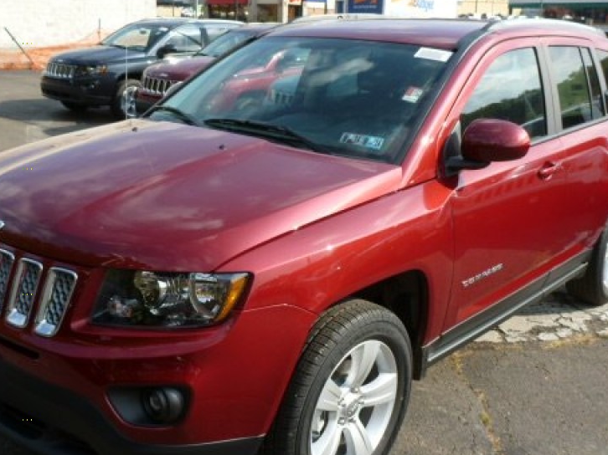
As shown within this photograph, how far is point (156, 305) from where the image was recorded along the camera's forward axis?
2290 mm

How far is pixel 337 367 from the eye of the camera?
2.63m

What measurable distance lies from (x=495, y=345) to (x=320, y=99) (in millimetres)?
1913

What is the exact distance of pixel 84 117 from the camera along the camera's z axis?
12159mm

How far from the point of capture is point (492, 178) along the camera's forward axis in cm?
330

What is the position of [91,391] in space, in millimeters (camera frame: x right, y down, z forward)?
(-657, 506, 2245)

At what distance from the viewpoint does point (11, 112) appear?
12.3m

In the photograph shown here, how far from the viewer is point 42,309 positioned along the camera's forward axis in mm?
2358

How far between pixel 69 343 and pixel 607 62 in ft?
12.9

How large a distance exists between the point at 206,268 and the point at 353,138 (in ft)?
3.78

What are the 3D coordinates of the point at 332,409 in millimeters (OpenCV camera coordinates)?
(102, 670, 2699)

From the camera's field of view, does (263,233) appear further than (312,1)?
No

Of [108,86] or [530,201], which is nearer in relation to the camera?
[530,201]

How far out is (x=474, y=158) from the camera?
304 centimetres

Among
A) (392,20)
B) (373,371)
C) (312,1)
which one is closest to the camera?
(373,371)

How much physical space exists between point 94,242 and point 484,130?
1645mm

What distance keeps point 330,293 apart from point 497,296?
1.38 m

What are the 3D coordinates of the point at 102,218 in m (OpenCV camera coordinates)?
(-0.68, -0.03, 2.44)

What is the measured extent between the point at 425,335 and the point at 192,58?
8.75 meters

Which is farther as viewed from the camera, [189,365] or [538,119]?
[538,119]

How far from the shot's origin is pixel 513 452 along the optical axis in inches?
129

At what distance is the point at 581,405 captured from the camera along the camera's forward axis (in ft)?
12.2

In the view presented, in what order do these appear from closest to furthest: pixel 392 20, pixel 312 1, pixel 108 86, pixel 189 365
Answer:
pixel 189 365
pixel 392 20
pixel 108 86
pixel 312 1
